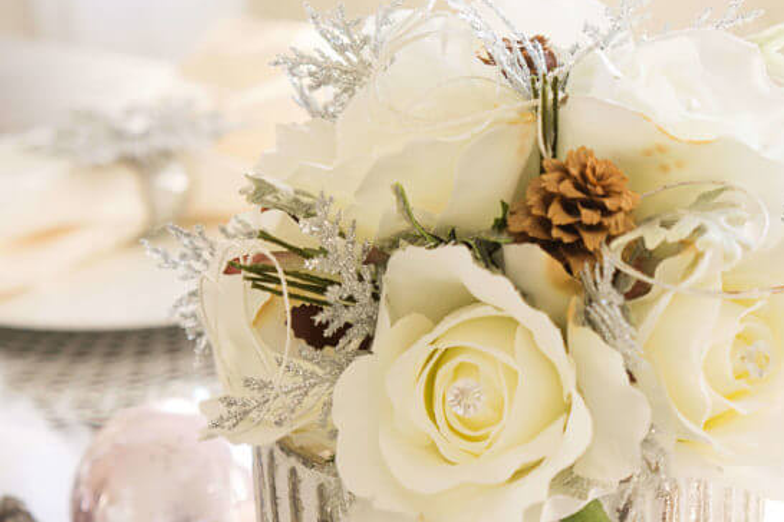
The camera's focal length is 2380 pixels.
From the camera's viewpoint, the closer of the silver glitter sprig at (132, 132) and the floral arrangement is the floral arrangement.
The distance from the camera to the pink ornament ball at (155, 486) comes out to 89.3 cm.
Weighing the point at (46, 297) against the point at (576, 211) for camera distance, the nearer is the point at (576, 211).
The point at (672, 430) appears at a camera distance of 66.3 cm.
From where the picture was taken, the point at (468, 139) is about 66.7 cm away.
